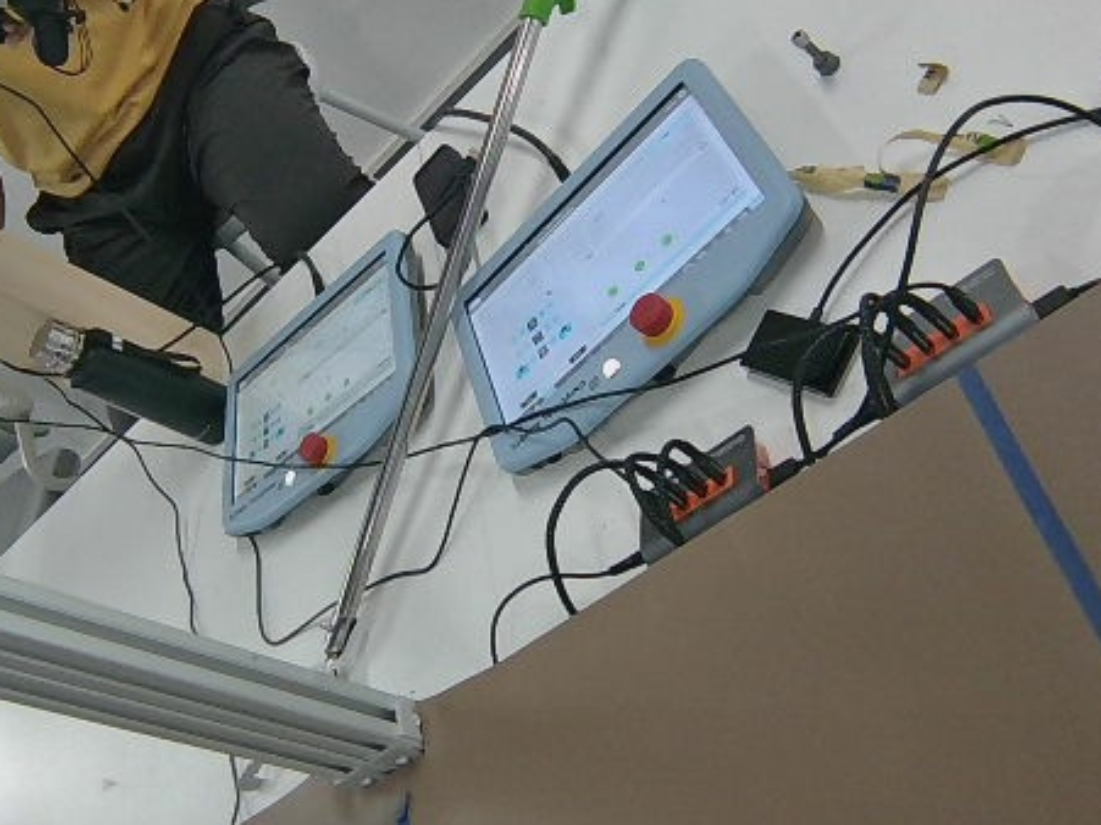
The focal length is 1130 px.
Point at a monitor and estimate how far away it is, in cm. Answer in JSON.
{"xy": [677, 218], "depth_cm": 81.7}
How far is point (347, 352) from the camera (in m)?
1.092
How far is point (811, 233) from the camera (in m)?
0.756
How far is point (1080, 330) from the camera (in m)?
0.483
